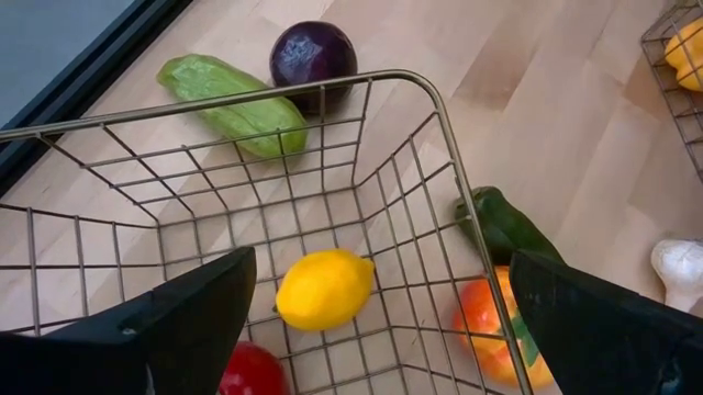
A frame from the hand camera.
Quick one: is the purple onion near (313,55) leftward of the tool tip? Yes
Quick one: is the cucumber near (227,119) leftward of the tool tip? Yes
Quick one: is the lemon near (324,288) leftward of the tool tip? Yes
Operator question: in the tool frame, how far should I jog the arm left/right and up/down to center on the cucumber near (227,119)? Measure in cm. You'd move 10.7 centimetres to the left and 2.2 centimetres up.
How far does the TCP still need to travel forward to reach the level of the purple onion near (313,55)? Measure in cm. Still 20.0 centimetres.
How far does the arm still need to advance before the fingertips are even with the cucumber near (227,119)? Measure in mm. The cucumber near (227,119): 177 millimetres.
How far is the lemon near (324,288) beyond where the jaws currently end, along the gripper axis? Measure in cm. I'd say 10.2 centimetres.
